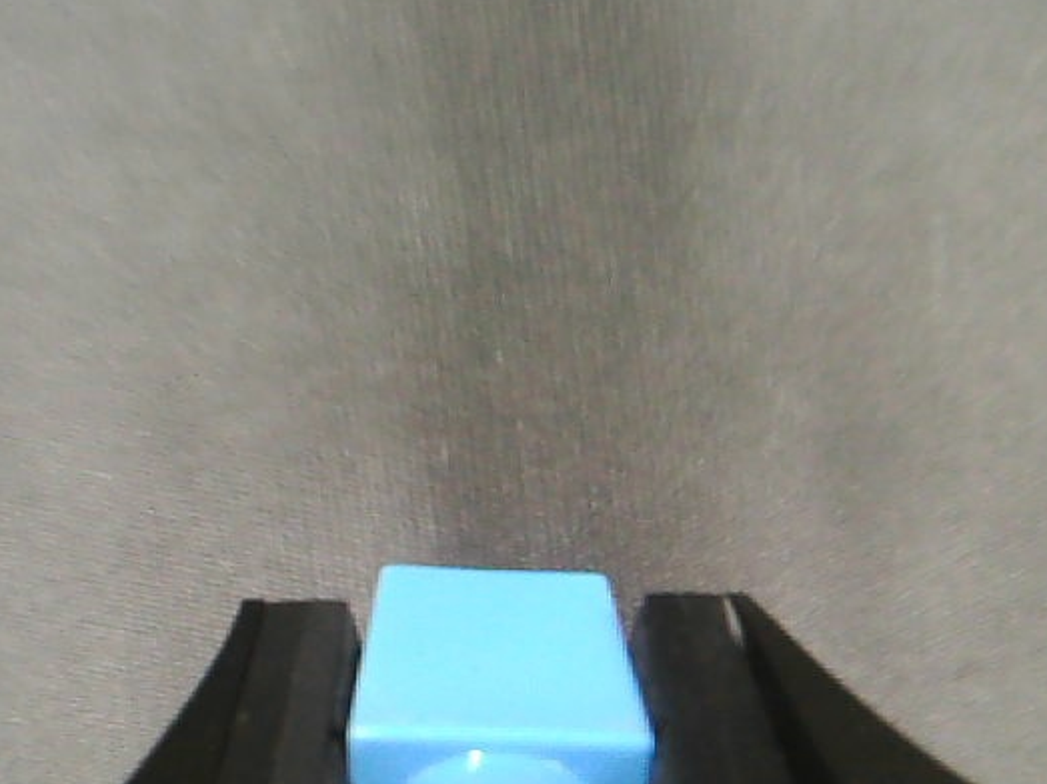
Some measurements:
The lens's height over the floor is 22 centimeters.
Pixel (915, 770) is 15 centimeters above the floor.
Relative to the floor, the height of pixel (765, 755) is 14 centimeters.
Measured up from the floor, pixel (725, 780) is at 14 centimeters.
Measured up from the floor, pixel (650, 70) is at 0 centimeters.
